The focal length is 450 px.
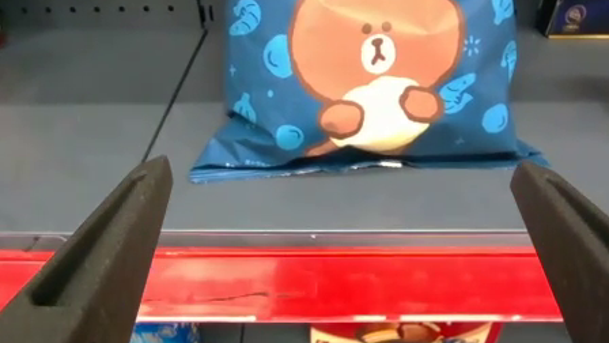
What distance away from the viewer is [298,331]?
0.627 metres

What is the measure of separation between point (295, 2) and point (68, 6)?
318 mm

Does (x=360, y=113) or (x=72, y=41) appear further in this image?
(x=72, y=41)

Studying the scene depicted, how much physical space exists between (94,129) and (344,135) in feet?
0.586

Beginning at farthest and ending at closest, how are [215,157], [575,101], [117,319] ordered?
1. [575,101]
2. [215,157]
3. [117,319]

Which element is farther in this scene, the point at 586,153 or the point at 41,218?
the point at 586,153

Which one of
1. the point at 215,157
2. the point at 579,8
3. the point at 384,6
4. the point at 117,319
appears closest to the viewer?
the point at 117,319

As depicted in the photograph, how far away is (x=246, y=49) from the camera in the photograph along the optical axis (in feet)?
0.760

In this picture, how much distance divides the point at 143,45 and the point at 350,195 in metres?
0.268

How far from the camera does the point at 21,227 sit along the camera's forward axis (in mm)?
237

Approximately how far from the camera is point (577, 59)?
0.379m

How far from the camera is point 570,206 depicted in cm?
10.1

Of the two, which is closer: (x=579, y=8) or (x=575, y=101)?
(x=575, y=101)

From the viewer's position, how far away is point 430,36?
0.729ft

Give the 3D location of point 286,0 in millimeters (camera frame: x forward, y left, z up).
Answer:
(219, 9, 83)

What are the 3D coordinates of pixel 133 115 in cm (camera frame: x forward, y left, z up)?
(31.9, 12.1, 4.0)

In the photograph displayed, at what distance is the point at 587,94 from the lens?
1.095 feet

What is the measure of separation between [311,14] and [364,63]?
0.035 meters

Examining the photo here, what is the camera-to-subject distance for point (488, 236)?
224 mm

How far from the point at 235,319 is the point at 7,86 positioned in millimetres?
273

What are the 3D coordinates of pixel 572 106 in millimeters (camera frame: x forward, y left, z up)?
(320, -196, 47)

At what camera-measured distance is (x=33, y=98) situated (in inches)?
13.36

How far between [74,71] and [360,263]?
0.293m
